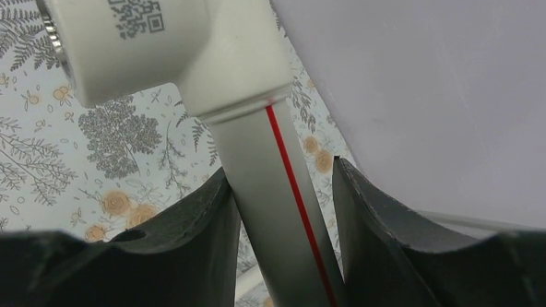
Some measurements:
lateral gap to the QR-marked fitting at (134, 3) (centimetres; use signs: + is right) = -3.2
